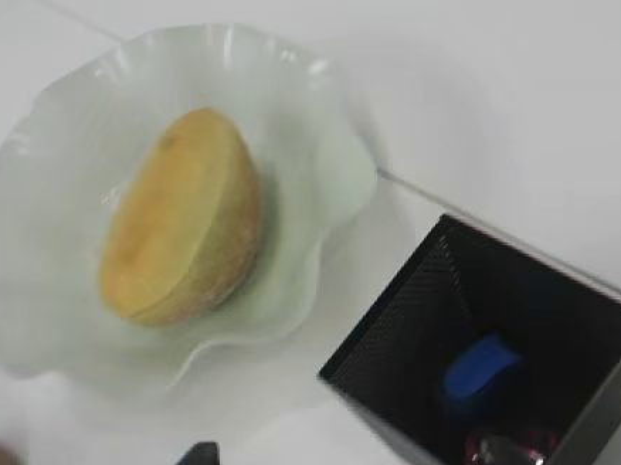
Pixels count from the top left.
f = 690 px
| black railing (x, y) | Not in this picture. |
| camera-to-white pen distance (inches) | Can't see any white pen. |
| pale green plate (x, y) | [48, 306] |
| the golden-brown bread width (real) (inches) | 3 |
